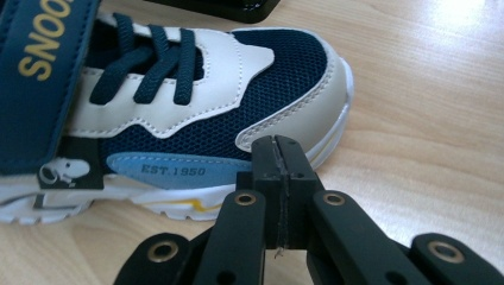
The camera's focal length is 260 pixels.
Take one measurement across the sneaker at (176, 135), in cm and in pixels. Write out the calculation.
Real span: about 9.5 cm
Opposite edges: (176, 27), (176, 217)
Span in the image = 217 - 27 = 190 px
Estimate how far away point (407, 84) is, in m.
0.153
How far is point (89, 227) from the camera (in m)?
0.144
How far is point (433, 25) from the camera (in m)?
0.172
